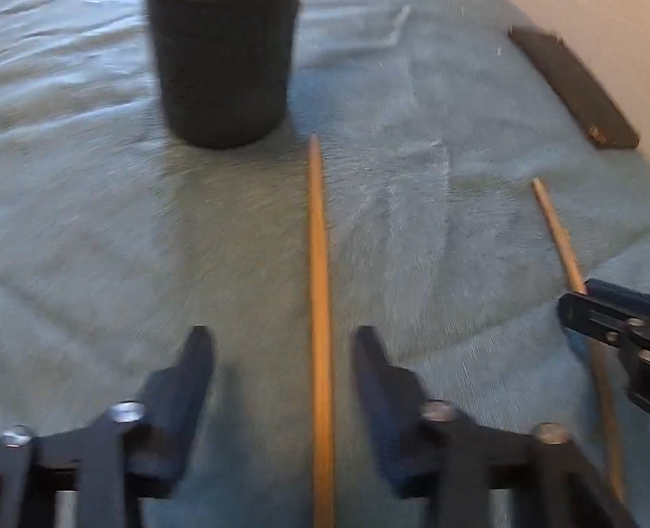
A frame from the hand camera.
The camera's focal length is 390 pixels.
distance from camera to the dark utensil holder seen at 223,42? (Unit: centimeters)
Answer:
It's roughly 13.9 centimeters from the lens.
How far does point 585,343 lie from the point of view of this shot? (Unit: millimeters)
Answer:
Roughly 173 millimeters from the viewpoint.
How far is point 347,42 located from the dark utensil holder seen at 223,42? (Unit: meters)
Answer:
0.152 meters
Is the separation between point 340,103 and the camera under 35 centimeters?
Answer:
yep
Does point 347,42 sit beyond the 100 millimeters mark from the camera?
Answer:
yep
